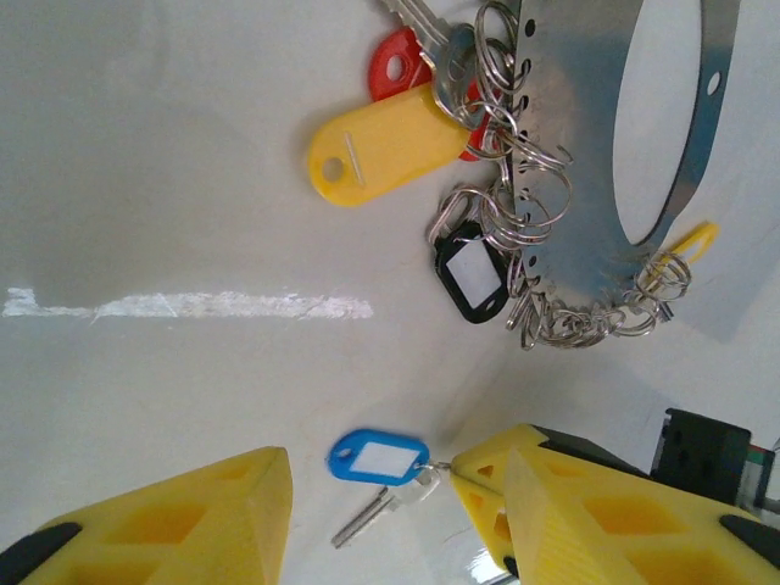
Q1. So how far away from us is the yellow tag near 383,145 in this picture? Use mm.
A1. Around 119 millimetres.

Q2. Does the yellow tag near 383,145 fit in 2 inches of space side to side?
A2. Yes.

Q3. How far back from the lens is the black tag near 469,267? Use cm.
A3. Around 16.0 centimetres.

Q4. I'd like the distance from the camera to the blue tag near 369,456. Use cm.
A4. It's about 18.4 centimetres away.

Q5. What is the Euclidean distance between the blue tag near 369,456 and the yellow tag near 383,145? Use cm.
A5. Close to 11.9 centimetres.

